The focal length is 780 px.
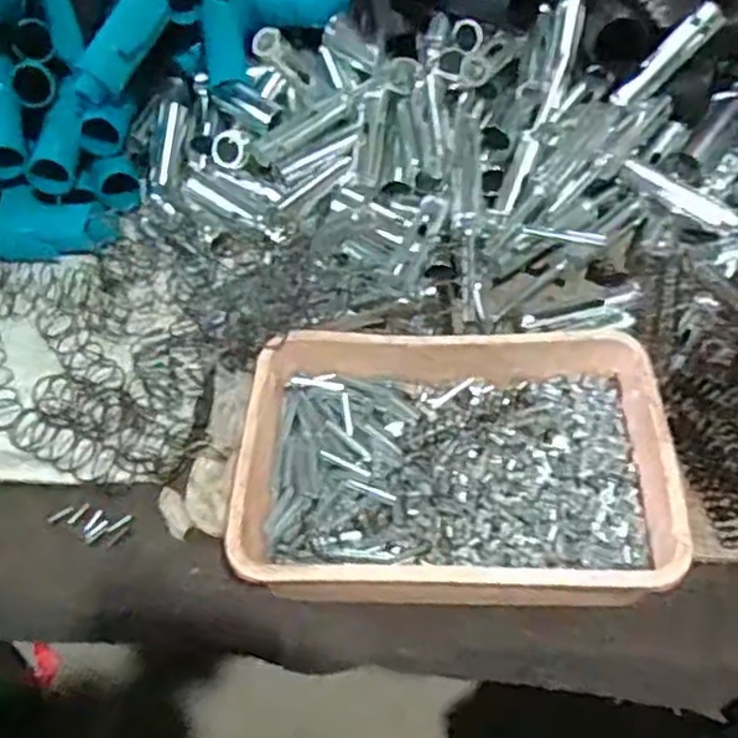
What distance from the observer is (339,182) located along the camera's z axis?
0.503 m

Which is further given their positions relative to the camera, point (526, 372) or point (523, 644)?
point (526, 372)

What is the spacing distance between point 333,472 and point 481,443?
0.254 feet

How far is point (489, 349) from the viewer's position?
1.327 ft

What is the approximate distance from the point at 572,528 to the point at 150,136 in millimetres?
394

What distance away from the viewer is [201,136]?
545mm

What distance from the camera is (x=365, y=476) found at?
39.3 cm

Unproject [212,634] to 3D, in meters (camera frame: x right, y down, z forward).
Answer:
(-0.076, 0.128, 0.376)

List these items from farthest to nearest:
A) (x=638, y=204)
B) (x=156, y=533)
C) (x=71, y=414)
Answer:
(x=638, y=204)
(x=71, y=414)
(x=156, y=533)

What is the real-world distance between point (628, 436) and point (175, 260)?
293 millimetres

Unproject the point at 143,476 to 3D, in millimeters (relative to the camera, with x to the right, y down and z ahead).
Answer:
(-119, 56, 410)

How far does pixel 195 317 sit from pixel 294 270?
0.209ft

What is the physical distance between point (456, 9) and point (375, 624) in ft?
1.339

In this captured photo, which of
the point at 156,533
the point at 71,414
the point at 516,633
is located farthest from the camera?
the point at 71,414

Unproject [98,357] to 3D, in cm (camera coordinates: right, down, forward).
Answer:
(-15.9, -0.7, 45.7)

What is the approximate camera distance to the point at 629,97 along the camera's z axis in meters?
0.491

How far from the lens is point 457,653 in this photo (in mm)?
356

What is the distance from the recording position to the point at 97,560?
392mm

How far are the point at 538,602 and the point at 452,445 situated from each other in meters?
0.090

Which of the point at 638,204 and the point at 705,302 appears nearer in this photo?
the point at 705,302

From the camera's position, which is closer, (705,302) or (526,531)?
(526,531)

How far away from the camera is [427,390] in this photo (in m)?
0.427

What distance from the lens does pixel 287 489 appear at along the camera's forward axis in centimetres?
38.5
